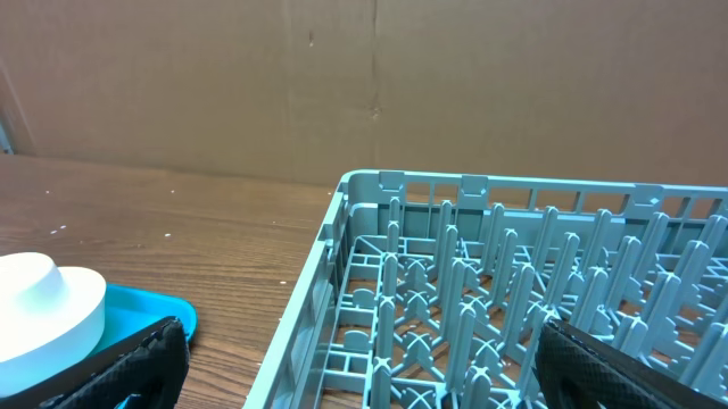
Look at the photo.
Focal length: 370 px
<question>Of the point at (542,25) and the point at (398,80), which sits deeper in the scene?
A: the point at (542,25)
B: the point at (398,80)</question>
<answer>B</answer>
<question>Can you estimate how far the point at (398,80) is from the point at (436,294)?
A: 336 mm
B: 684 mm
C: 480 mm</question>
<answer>A</answer>
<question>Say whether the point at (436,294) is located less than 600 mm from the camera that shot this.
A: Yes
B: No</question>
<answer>A</answer>
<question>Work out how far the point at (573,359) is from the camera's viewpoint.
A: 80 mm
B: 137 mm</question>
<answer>A</answer>
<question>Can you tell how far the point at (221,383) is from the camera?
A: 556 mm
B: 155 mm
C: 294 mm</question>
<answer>C</answer>
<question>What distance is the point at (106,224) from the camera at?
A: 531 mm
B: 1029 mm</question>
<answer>A</answer>
